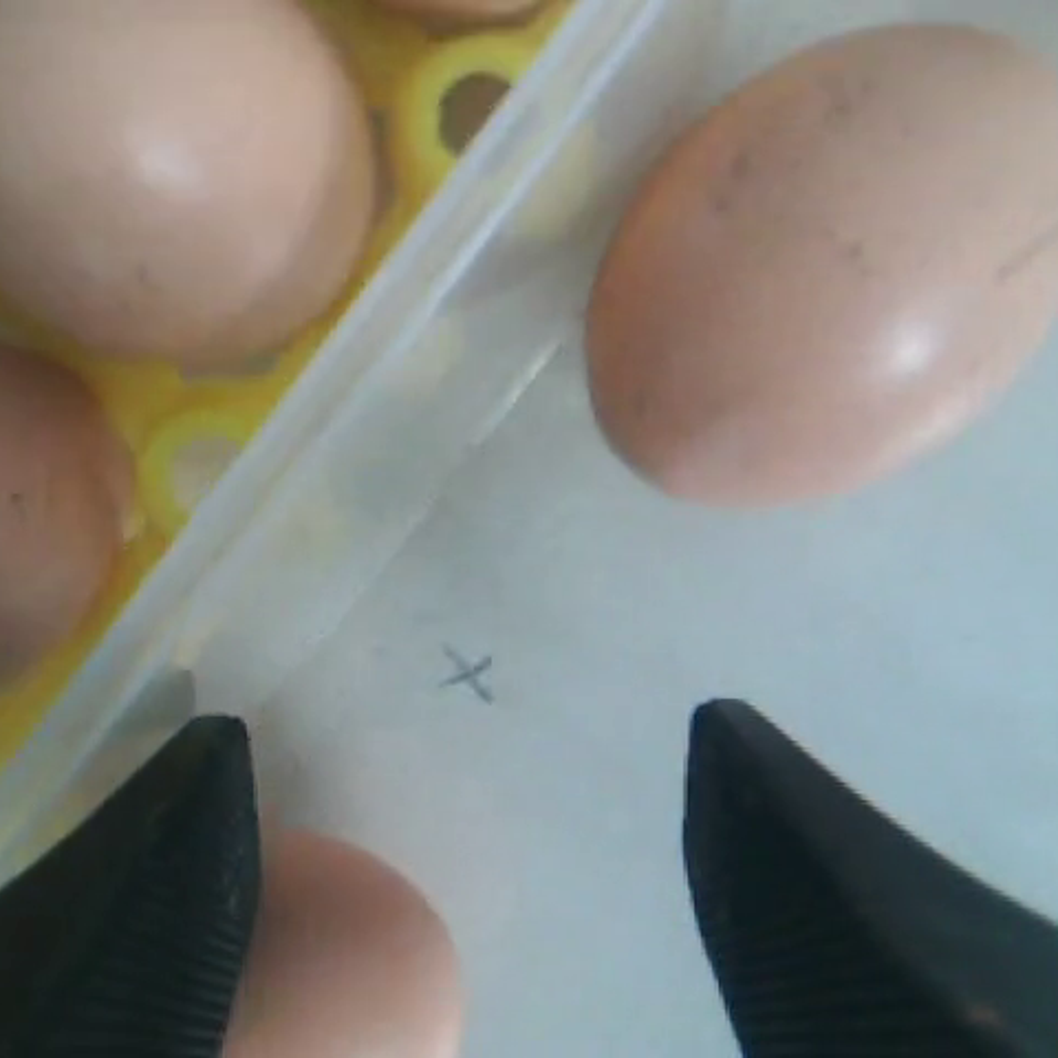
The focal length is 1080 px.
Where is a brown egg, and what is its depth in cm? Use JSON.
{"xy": [840, 265], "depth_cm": 10.5}
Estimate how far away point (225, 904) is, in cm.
8.9
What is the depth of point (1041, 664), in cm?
14.6
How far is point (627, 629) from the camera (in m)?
0.156
